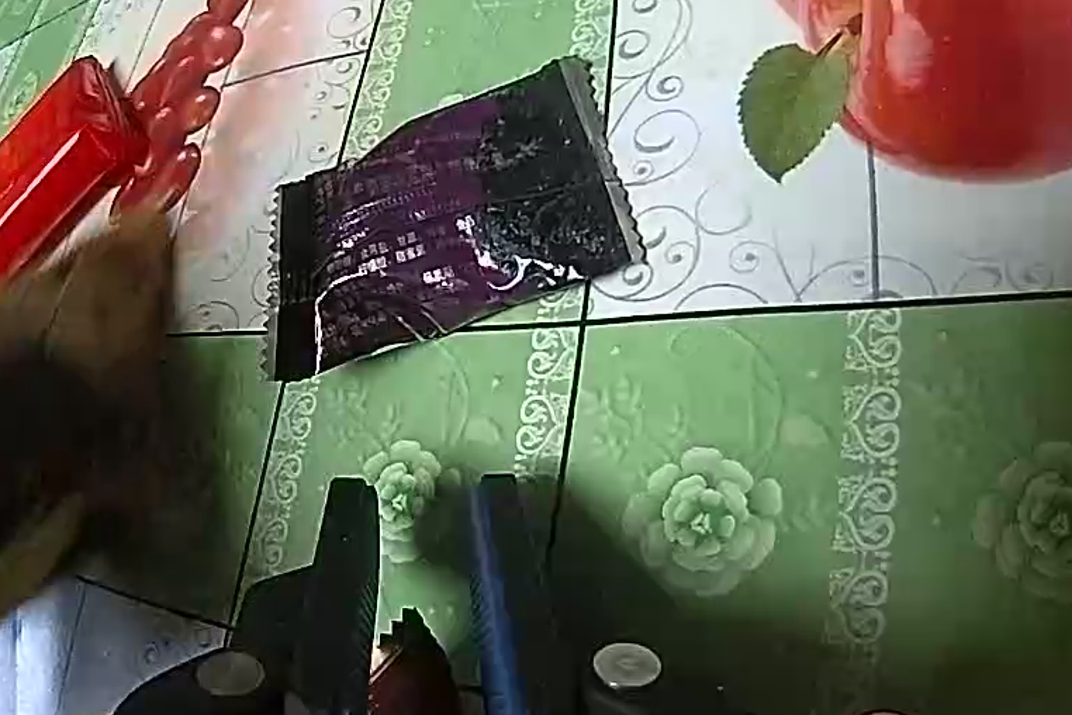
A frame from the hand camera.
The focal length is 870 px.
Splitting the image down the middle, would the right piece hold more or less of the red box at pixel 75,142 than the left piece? Less.
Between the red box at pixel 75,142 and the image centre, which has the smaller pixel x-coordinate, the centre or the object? The object.
